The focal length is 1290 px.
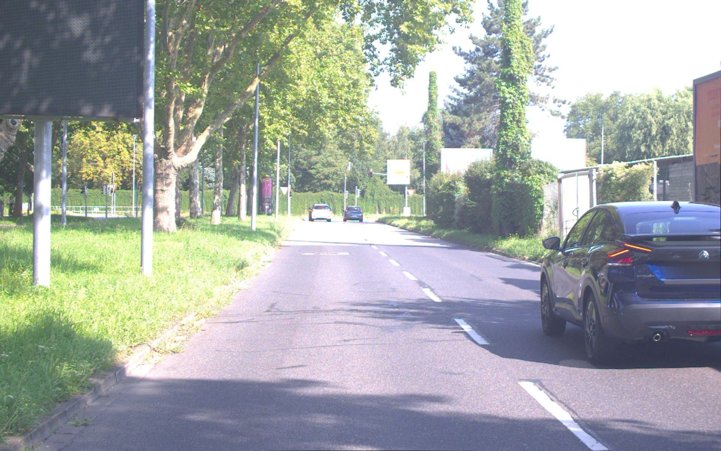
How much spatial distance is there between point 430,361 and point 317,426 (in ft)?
11.6

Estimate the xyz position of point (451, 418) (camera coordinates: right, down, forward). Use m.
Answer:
(0.64, 1.35, 8.83)

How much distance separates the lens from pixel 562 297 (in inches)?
567

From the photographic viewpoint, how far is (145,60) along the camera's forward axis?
16.2 meters

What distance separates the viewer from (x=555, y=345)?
44.3 ft

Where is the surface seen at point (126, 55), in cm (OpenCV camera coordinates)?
(-291, -206, 1618)

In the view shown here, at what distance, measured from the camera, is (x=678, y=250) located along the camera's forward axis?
10.9 metres

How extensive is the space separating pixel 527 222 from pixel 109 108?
2861 centimetres

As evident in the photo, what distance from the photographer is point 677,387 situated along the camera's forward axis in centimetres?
1051

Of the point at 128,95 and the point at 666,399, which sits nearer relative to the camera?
the point at 666,399

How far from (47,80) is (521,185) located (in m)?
28.5

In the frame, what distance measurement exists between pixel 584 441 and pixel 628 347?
11.0ft

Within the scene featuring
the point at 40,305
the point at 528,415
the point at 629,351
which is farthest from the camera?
the point at 40,305

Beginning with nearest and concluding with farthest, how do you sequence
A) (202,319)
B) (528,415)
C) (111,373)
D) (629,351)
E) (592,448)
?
1. (592,448)
2. (528,415)
3. (111,373)
4. (629,351)
5. (202,319)

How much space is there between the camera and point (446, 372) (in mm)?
11272

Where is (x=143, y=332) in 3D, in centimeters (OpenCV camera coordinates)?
(-209, 108, 1254)

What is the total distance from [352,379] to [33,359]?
9.24ft

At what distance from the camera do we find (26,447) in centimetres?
764

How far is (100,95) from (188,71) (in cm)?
2027

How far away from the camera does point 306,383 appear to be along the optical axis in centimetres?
1074

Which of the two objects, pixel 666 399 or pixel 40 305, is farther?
pixel 40 305

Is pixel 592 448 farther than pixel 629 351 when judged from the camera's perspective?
No

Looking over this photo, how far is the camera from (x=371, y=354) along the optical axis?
41.4ft
